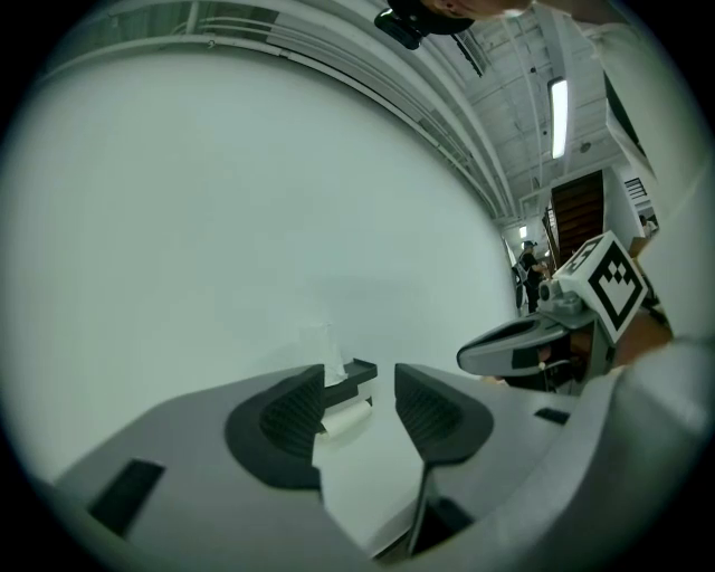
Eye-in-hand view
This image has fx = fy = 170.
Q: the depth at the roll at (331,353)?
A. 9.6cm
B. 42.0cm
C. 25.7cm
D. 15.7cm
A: C
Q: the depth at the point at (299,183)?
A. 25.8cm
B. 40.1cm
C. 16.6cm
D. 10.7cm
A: B
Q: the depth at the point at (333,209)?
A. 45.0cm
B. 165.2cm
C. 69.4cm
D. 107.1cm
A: A
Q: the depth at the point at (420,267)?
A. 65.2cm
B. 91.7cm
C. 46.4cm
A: A
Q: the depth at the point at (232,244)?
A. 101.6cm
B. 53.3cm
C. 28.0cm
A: C
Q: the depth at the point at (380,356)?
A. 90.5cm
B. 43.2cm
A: B
